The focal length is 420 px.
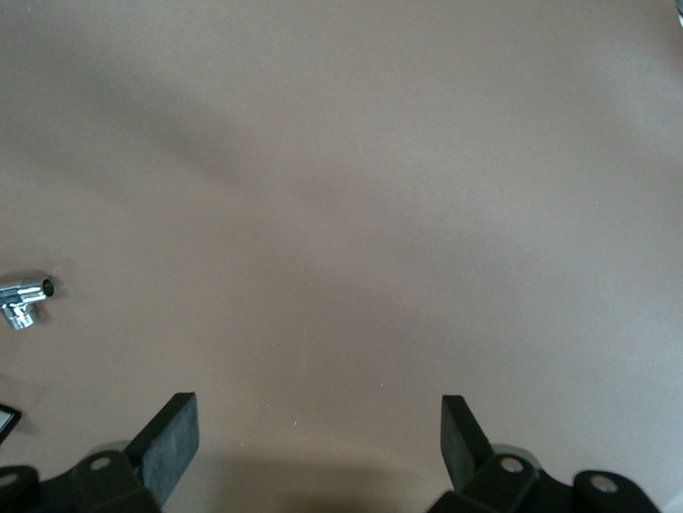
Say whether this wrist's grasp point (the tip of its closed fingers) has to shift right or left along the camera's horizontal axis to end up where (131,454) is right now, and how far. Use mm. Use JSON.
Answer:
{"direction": "left", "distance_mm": 49}

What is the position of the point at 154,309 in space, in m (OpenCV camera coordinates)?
(-0.162, 0.041, 0.350)

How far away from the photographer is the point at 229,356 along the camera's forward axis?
0.377m

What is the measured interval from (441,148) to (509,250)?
11.6 cm

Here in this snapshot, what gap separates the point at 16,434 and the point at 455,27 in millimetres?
513

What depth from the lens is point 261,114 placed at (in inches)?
11.86

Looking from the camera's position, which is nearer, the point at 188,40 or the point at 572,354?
the point at 188,40

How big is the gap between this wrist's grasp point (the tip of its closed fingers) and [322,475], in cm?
33.4

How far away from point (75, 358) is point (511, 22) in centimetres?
44.5

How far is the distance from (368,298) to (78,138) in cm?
25.6

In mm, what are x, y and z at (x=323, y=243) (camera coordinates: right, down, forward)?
(-17, -15, 346)

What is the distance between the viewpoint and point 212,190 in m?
0.318

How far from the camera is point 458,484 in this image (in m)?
0.123

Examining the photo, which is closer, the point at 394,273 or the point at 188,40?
the point at 188,40

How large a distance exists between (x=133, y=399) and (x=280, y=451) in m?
0.154

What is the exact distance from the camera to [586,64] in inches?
12.41

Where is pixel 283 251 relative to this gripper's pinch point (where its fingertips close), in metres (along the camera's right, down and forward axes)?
(-0.041, -0.070, 0.180)

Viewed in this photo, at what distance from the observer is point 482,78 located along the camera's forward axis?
31.0cm

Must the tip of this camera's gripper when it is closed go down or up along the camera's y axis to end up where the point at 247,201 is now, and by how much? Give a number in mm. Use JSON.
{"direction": "up", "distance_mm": 109}

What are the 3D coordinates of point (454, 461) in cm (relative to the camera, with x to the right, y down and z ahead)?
(3.5, 6.5, 13.3)

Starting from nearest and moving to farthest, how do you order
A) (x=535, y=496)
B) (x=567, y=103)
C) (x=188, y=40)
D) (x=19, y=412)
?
1. (x=535, y=496)
2. (x=188, y=40)
3. (x=567, y=103)
4. (x=19, y=412)

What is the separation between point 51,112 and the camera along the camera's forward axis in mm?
285

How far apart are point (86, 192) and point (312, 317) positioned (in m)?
0.204

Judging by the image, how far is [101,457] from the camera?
0.105 metres

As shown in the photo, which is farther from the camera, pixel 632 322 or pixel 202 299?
pixel 632 322

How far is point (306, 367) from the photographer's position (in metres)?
0.392

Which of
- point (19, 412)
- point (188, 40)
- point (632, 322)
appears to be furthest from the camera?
point (632, 322)
